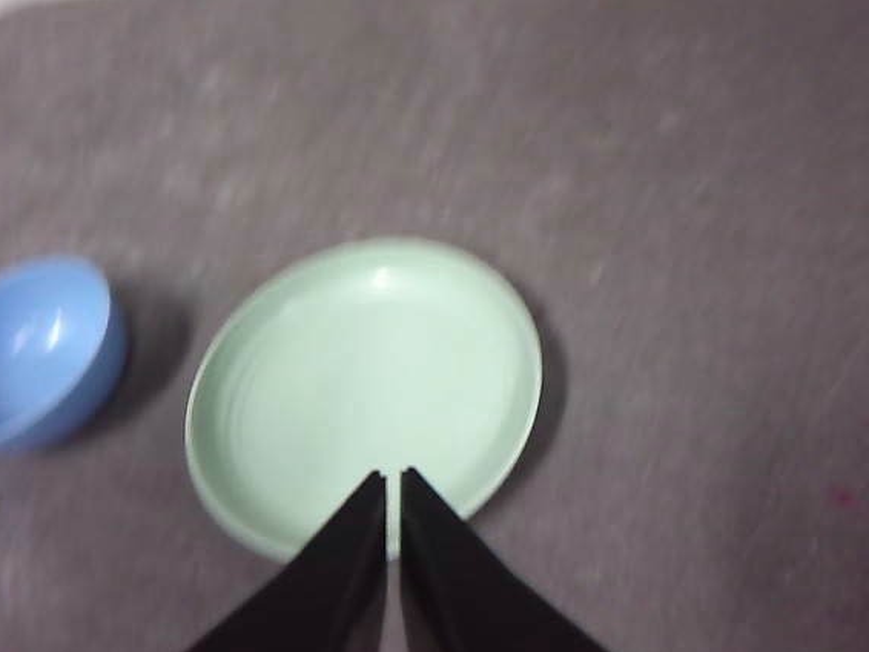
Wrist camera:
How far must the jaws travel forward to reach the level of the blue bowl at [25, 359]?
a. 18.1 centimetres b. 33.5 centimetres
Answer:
b.
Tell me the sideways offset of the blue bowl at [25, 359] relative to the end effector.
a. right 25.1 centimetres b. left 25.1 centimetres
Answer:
b.
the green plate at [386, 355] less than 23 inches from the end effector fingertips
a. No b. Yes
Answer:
b.
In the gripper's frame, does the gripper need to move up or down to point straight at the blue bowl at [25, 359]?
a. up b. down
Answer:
b.
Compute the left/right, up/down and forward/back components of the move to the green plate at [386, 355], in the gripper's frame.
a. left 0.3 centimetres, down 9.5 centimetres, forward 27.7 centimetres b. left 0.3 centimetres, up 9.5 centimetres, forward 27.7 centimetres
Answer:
a.
